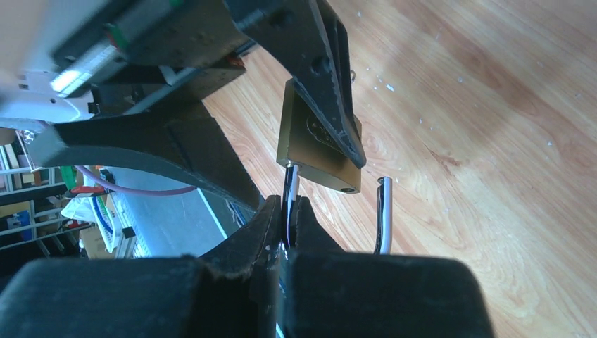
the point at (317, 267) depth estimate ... 3.3 cm
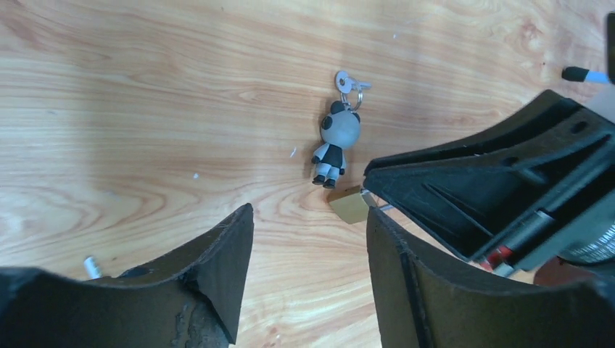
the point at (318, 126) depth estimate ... 21.8 cm
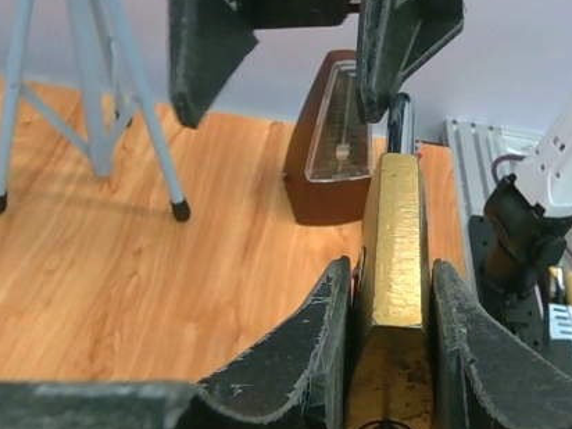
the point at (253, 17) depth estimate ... 24.0 cm
